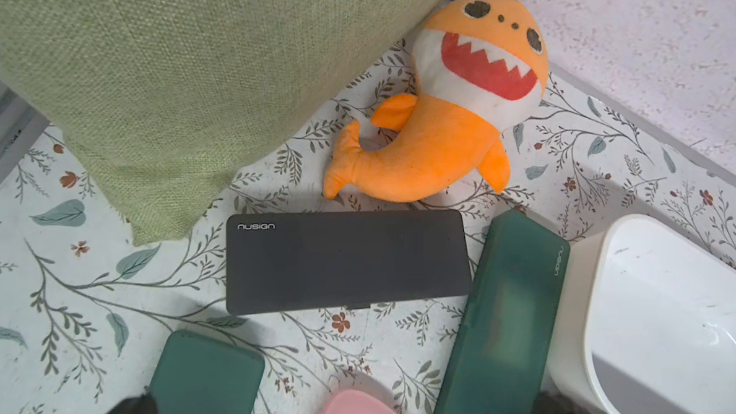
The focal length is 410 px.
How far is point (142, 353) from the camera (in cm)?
28.5
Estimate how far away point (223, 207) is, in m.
0.33
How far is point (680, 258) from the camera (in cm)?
36.1
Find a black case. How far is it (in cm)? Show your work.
Location: (347, 270)
Opposite edges: (226, 266), (467, 252)
Span in pixels = √((467 - 226)² + (266 - 252)²) = 241 px
Actual span ≈ 18.9 cm
Distance from the camera = focal length × actual span / span in pixels = 410 × 18.9 / 241 = 32.2 cm
